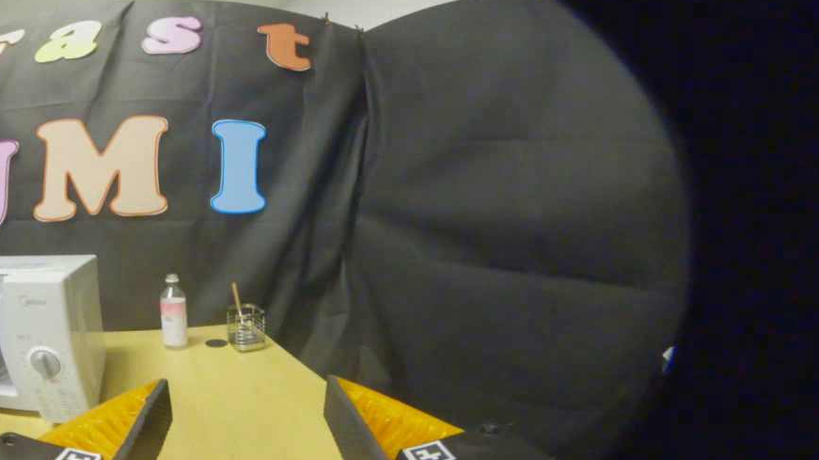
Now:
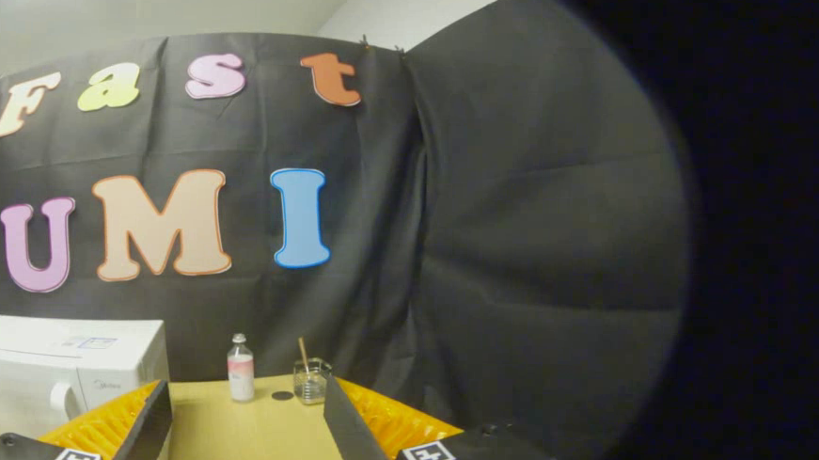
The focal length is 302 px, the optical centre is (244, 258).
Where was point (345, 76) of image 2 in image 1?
[299, 45]
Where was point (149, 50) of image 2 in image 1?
[113, 10]
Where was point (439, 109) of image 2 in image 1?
[387, 81]
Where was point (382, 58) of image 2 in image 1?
[339, 34]
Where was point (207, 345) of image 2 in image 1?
[140, 293]
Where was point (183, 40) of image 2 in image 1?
[148, 4]
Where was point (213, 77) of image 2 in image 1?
[171, 36]
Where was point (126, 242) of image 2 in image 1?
[64, 182]
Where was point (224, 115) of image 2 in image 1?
[175, 69]
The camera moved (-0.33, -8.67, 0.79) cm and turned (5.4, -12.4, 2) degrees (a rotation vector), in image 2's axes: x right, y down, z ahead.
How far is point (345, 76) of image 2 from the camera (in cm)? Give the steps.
Same point in image 1: (299, 45)
Lens distortion: too large to triangulate
Depth ≈ 83.0 cm
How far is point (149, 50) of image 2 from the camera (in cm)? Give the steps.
Same point in image 1: (113, 10)
Lens distortion: too large to triangulate
Depth ≈ 79.9 cm
